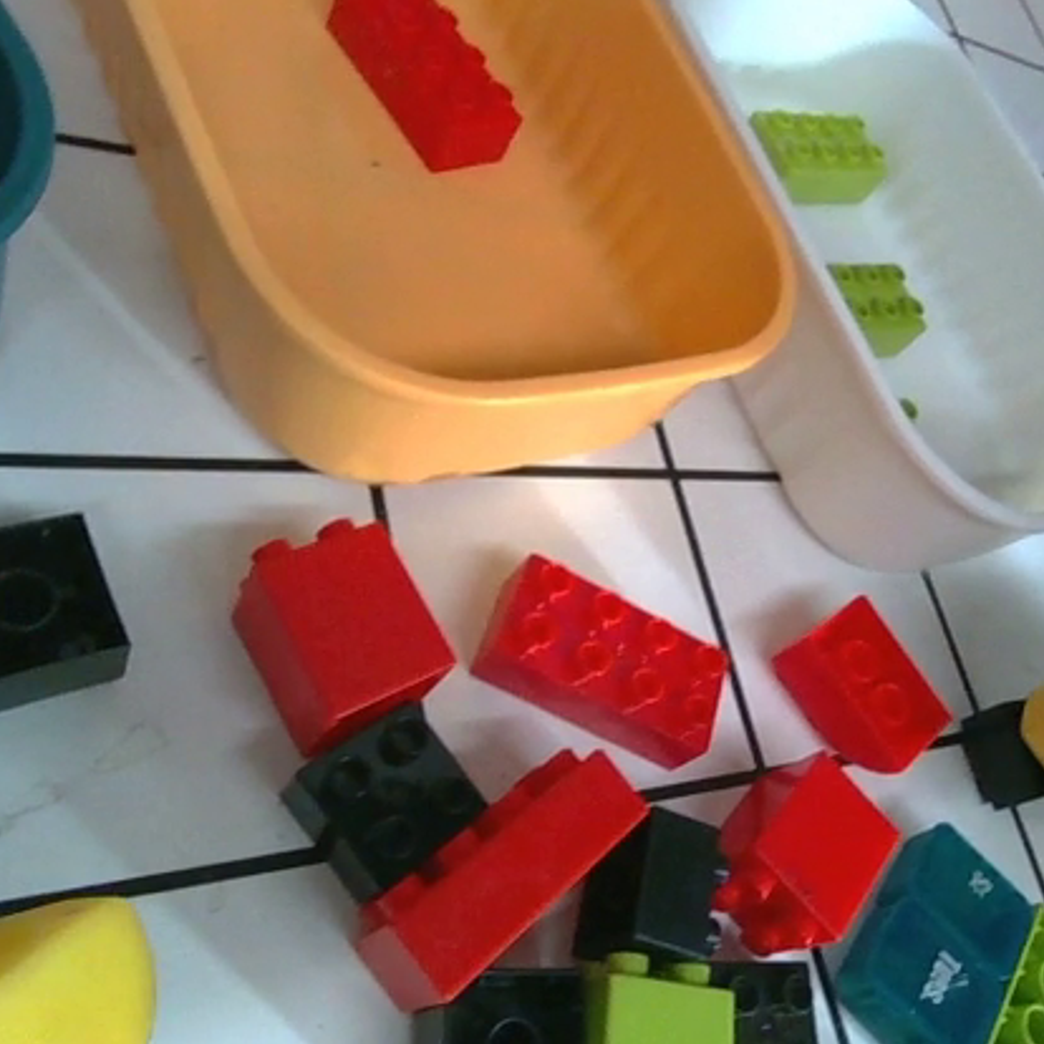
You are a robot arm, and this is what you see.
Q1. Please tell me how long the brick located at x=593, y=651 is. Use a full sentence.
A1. The real-world length of the brick located at x=593, y=651 comes to approximately 6.4 centimetres.

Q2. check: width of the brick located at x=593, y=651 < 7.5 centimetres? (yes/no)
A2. yes

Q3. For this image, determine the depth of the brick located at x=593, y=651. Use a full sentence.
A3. The range from the camera to the brick located at x=593, y=651 is 25.5 centimetres.

